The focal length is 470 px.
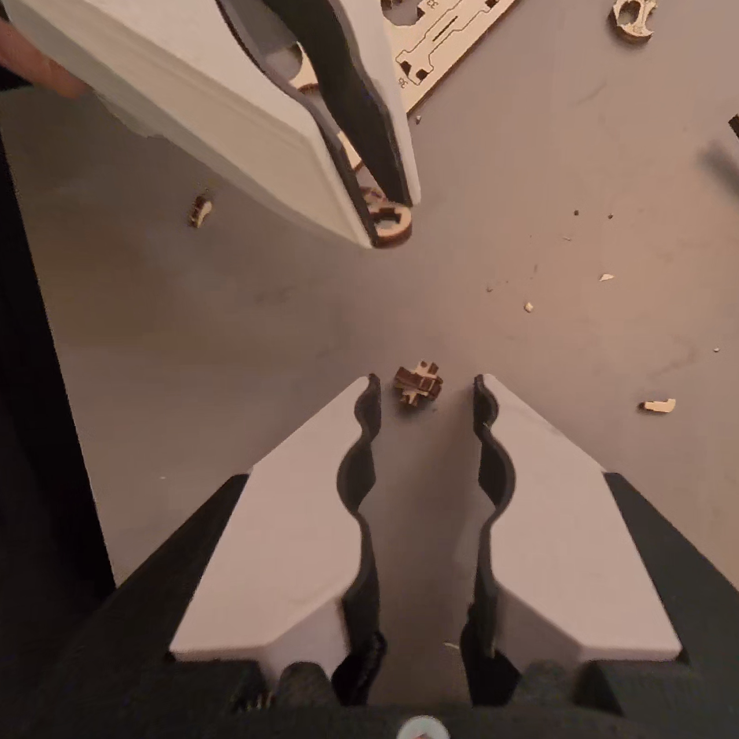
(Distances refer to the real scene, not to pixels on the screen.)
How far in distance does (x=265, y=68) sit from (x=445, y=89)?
0.370ft

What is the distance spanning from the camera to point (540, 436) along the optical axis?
0.325 ft

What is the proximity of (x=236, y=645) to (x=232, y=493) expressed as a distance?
32 millimetres

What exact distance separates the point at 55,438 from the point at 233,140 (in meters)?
0.13

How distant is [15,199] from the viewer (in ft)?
0.62

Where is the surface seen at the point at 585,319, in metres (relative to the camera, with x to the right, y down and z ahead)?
(0.076, -0.016, 0.156)

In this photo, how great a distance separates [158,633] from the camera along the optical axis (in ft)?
0.21

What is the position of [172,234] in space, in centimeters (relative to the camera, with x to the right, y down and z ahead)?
(-6.4, -4.3, 17.5)

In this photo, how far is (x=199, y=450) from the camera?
0.16 m

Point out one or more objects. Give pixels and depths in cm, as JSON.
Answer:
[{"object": "table", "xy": [565, 181], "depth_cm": 16.8}]

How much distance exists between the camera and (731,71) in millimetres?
172

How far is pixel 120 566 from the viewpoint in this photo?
151mm

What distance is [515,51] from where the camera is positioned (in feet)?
0.59

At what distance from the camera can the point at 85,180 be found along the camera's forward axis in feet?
0.59
